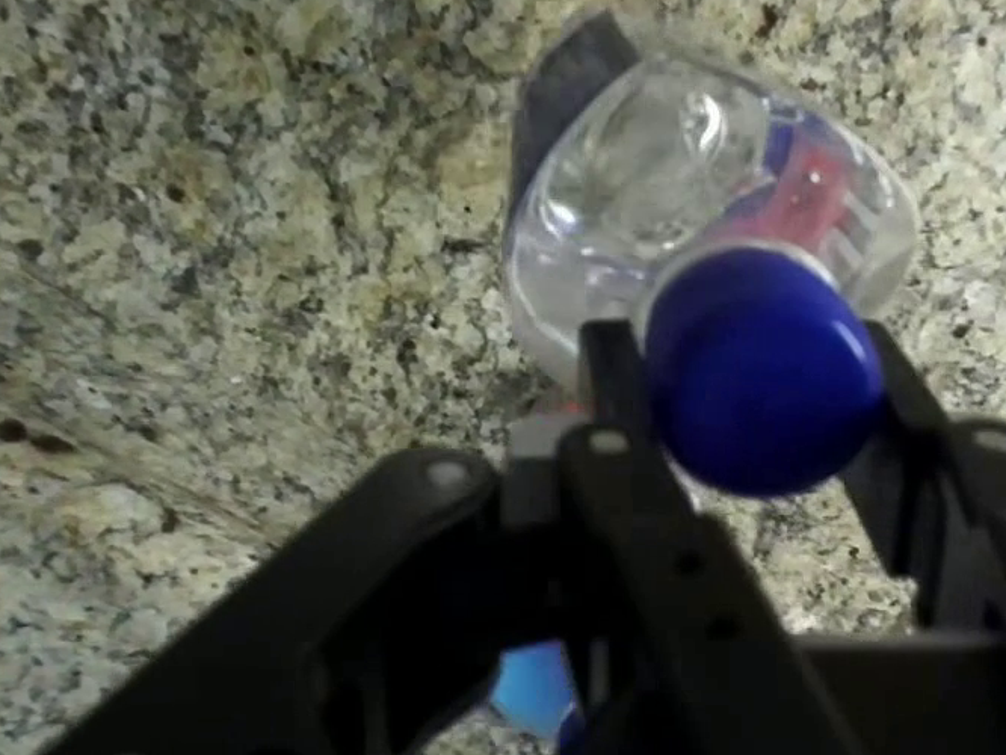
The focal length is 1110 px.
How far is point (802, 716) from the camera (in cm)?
7.7
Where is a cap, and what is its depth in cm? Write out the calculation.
Position in the image: (760, 361)
Endpoints: (707, 257), (808, 488)
Span in the image = √((808 - 707)² + (488 - 257)²) = 252 px
Actual span ≈ 3.4 cm
Distance from the camera = focal length · actual span / span in the image = 1110 · 3.4 / 252 = 15.0 cm
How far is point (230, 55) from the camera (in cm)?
37.4
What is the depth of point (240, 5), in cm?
36.9
